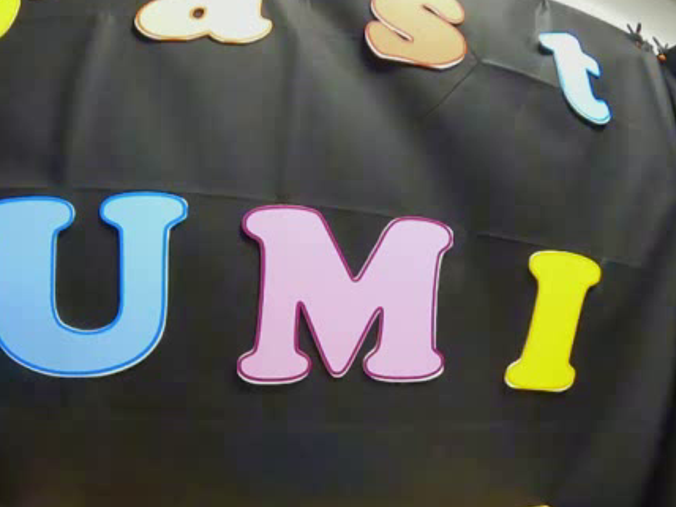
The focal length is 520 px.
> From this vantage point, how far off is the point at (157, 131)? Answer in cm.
77.4 cm.
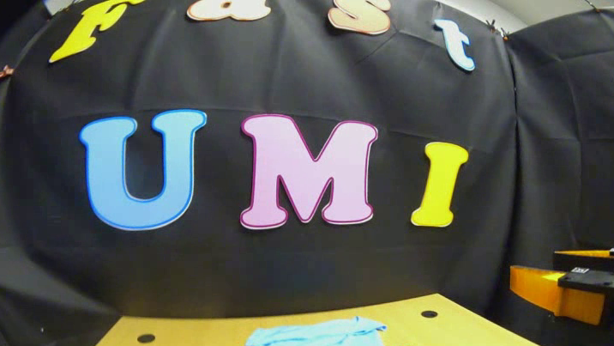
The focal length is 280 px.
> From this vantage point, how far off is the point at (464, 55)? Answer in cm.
86.3 cm.
